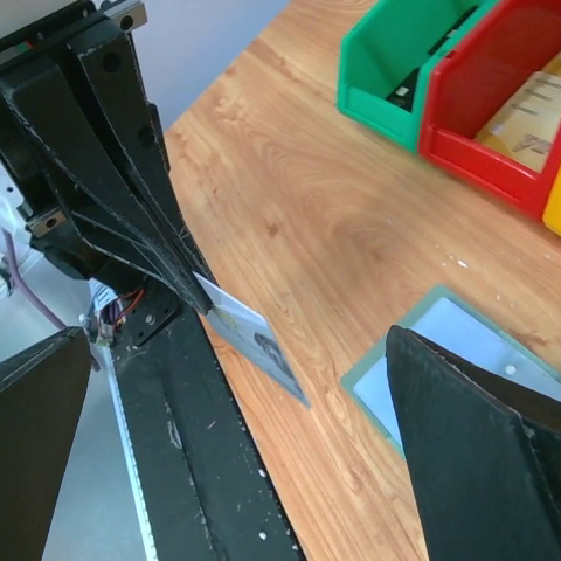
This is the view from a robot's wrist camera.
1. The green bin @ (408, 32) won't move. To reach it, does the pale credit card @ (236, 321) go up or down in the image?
up
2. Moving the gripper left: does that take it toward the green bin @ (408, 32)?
no
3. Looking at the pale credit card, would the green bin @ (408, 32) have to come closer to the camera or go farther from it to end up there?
closer
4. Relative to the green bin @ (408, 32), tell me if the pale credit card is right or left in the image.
left
